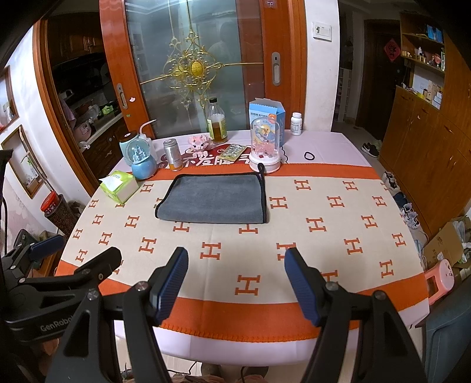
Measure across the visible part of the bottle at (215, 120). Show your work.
Physical span ≈ 7.5 cm
Opposite edges: (206, 121), (225, 119)
Apparent span = √((225 − 206)² + (121 − 119)²) = 19 px
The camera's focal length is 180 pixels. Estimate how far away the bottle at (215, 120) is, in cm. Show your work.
Distance from the camera = focal length × physical span ÷ apparent span = 180 × 7.5 ÷ 19 = 71.1 cm
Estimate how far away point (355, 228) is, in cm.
40.1
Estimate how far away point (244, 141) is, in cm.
73.9
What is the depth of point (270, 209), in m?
0.474
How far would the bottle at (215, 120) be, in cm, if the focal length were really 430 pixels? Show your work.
Distance from the camera = focal length × physical span ÷ apparent span = 430 × 7.5 ÷ 19 = 169.7 cm
